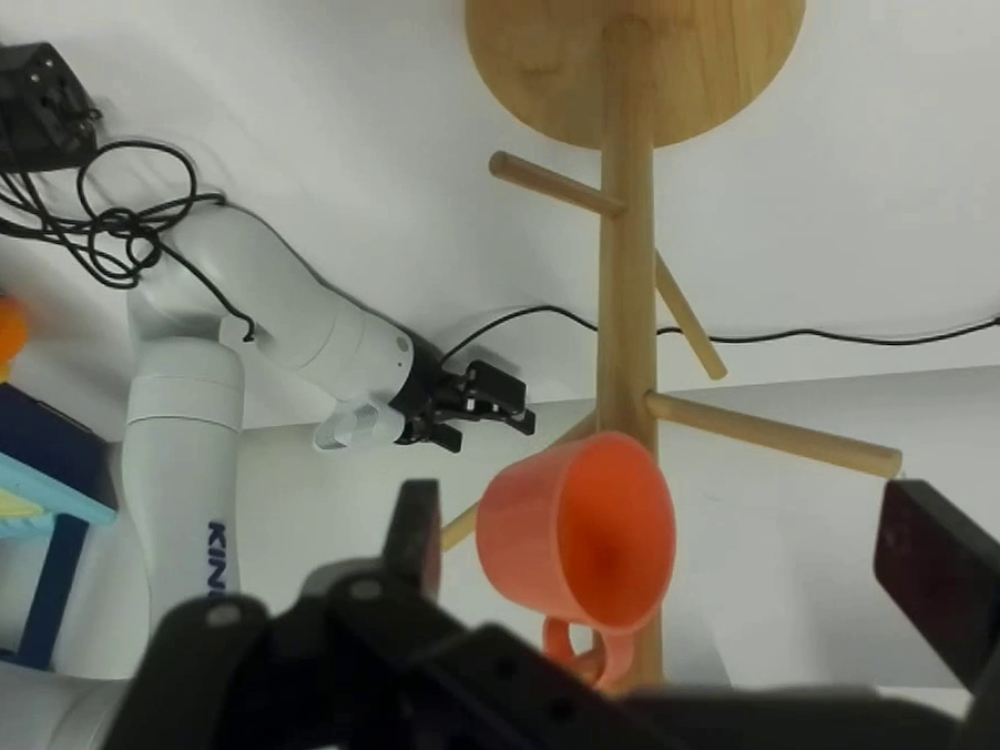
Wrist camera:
How far should the jaws open to grab the cup located at (x=561, y=534)? [millimetres] Leave out the unit. Answer: 61
